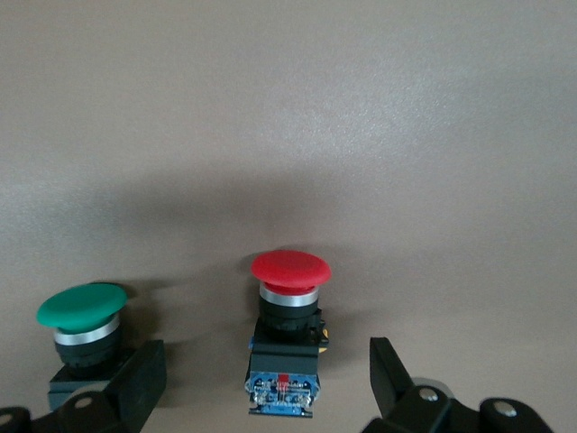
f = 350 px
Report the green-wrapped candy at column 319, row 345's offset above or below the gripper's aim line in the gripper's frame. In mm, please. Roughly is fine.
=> Not in view.
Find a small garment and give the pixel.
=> No small garment in this image.
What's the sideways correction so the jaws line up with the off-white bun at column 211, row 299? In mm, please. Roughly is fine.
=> Not visible.
Where in the image do you see a green button, and how far from the camera (in mm)?
=> column 82, row 326, 165mm
